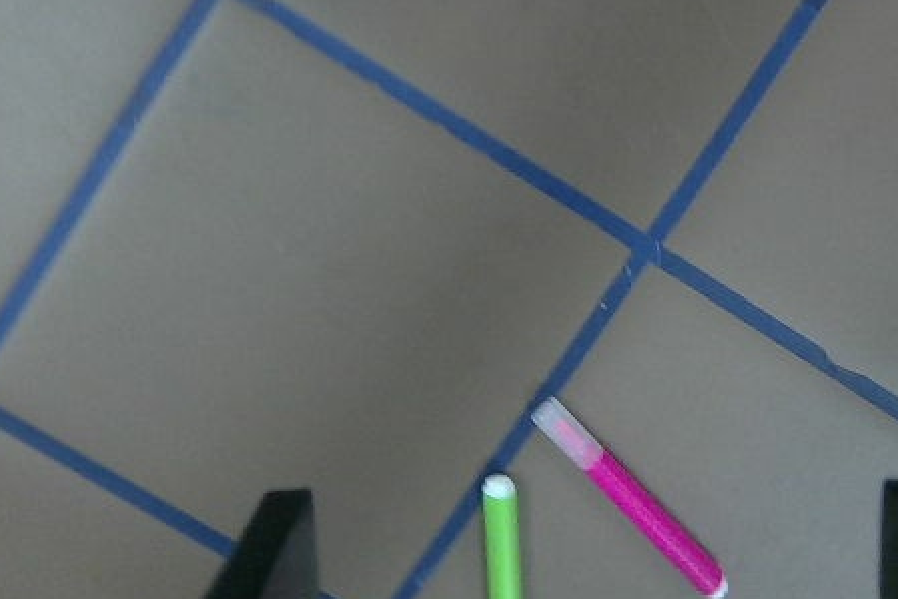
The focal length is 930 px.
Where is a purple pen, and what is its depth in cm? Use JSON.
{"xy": [556, 421], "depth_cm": 45.3}
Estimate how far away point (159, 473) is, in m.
0.456
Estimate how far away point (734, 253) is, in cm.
45.3
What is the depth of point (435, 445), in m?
0.460
